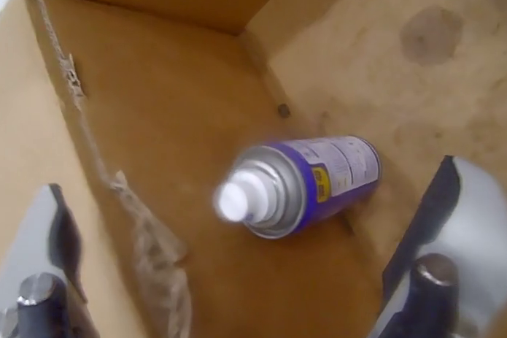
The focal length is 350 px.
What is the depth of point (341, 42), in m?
0.222
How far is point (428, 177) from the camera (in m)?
0.197
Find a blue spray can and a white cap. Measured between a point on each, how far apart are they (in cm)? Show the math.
Blue spray can: pixel (281, 187), depth ≈ 14.8 cm
White cap: pixel (248, 198), depth ≈ 14.7 cm
Gap in the image plane ≈ 1.5 cm
Depth gap = 14.8 − 14.7 = 0.1 cm
Distance = √(gap in the image plane² + depth gap²) = √(1.5² + 0.1²) = 1.5 cm
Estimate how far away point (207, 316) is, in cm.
14.2
